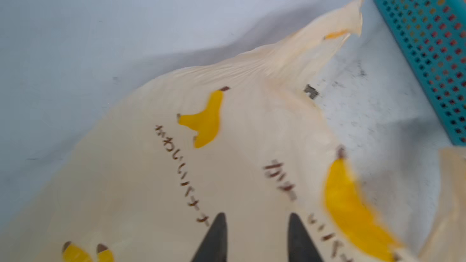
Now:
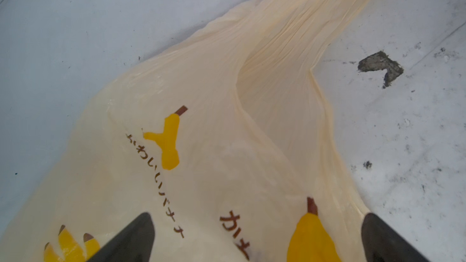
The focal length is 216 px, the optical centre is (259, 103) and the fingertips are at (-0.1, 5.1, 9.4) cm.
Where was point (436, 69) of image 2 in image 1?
[334, 93]
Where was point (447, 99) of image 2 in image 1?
[342, 109]
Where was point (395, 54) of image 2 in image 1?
[313, 84]
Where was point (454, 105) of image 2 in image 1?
[345, 112]
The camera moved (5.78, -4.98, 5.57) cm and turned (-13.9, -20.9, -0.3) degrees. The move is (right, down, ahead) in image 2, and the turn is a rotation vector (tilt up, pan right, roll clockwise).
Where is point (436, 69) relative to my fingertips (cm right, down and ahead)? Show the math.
Match in image 1: (334, 93)
Lens distortion: small
Without the rotation = (334, 93) rotated by (13.9, 20.9, 0.3) degrees = (448, 30)
Shift in y = 30 − 69 = -39 px
Pixels from centre = 30 − 103 = -73 px
Depth = (focal length × move down − pixels from centre × move ahead) / shift = (216 × (-4.98) − (-73) × 5.57) / (-39) = (-1075.68 − (-406.61)) / (-39) = -669.07 / (-39) = 17.2 cm
Right of the camera = (x − centre x) × depth / focal length = (436 − 259) × 17.2 / 216 = 14.1 cm
Down from the camera = (y − centre y) × depth / focal length = (69 − 103) × 17.2 / 216 = -2.7 cm
From the fingertips = (right, down, depth) − fingertips = (14.1, -2.7, 17.2) − (-0.1, 5.1, 9.4) = (14.2, -7.8, 7.8) cm
Would closing now pinch that exact spot? no
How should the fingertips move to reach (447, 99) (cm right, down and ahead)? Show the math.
Match in image 1: (342, 109)
Lens distortion: small
Without the rotation = (342, 109) rotated by (13.9, 20.9, 0.3) degrees = (458, 51)
Shift in y = 51 − 99 = -48 px
Pixels from centre = 51 − 103 = -52 px
Depth = (focal length × move down − pixels from centre × move ahead) / shift = (216 × (-4.98) − (-52) × 5.57) / (-48) = (-1075.68 − (-289.64)) / (-48) = -786.04 / (-48) = 16.4 cm
Right of the camera = (x − centre x) × depth / focal length = (447 − 259) × 16.4 / 216 = 14.3 cm
Down from the camera = (y − centre y) × depth / focal length = (99 − 103) × 16.4 / 216 = -0.3 cm
From the fingertips = (right, down, depth) − fingertips = (14.3, -0.3, 16.4) − (-0.1, 5.1, 9.4) = (14.4, -5.4, 7.0) cm
Would closing now pinch that exact spot? no
